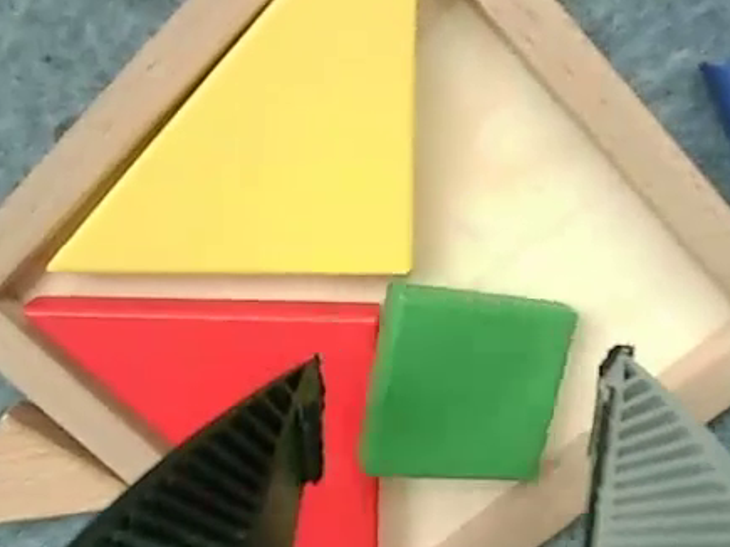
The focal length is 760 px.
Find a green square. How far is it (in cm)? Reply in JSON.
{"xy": [469, 368], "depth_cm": 14.2}
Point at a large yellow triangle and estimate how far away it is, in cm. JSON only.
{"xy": [282, 171], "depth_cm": 13.5}
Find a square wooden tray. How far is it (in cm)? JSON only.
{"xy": [557, 195], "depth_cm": 14.1}
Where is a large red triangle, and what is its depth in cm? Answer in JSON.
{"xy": [177, 359], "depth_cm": 14.6}
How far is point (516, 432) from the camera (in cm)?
14.6
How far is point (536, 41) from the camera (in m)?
0.126
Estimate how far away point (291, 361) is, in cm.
14.5
